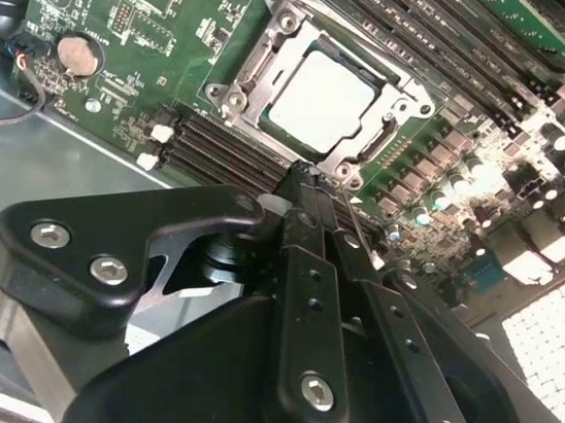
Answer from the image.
Of the point at [52, 389] and the point at [323, 165], the shallower in depth is the point at [52, 389].
Of the point at [428, 312] and the point at [61, 331], the one sitting further away is the point at [428, 312].
Of the two, the point at [81, 281] and the point at [232, 116], the one nearest the camera is the point at [81, 281].
